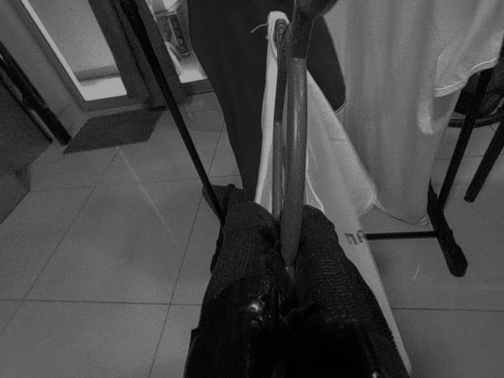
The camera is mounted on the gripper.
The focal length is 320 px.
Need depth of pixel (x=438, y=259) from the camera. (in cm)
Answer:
86.9 centimetres
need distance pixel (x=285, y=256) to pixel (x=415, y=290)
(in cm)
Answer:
90.8 centimetres
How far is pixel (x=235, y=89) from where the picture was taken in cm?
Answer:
73.2 centimetres
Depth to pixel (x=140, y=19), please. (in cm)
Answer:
63.6 centimetres
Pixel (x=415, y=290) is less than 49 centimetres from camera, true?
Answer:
nope
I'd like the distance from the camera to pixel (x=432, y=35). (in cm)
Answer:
54.4 centimetres
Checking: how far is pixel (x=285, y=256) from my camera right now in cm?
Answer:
7.0 centimetres
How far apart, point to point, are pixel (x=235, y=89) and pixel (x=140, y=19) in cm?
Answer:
23.9 centimetres
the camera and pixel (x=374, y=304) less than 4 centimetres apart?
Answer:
nope
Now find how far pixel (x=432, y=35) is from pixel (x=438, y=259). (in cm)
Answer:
60.0 centimetres
